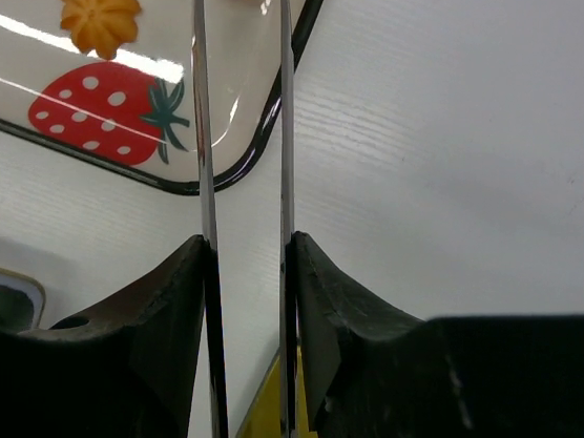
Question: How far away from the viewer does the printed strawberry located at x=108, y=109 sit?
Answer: 23.3cm

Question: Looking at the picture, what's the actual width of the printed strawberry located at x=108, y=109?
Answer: 5.1cm

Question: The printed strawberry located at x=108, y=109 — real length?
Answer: 7.4cm

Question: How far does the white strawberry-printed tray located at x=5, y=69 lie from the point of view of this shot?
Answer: 22.5cm

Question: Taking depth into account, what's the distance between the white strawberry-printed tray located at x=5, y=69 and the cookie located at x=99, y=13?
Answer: 6.1cm

